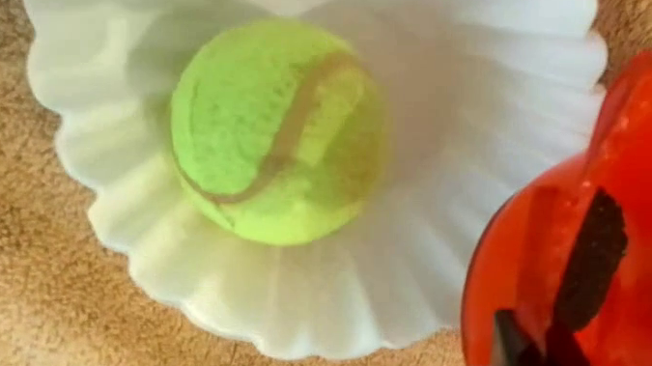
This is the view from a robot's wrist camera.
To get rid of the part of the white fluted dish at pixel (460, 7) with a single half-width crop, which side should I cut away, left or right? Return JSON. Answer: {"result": "right"}
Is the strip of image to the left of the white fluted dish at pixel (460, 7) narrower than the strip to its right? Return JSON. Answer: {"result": "no"}
